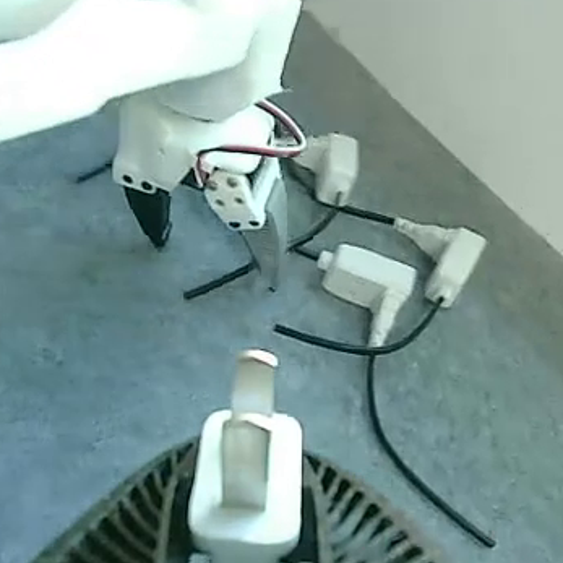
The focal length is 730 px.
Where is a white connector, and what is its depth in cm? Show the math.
Position in the image: (245, 498)
Endpoints: (190, 498), (300, 498)
Apparent size = 300 − 190 = 110 px
Real size ≈ 1.6 cm
Distance from the camera = focal length × real size / apparent size = 730 × 1.6 / 110 = 10.6 cm
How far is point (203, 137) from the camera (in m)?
0.33
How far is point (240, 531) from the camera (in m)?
0.10
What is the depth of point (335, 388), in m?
0.40
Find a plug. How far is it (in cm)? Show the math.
Position in the image: (361, 276)
Endpoints: (320, 268), (398, 310)
Apparent size = √((398 − 320)² + (310 − 268)²) = 89 px
Real size ≈ 5.3 cm
Distance from the camera = focal length × real size / apparent size = 730 × 5.3 / 89 = 43.5 cm
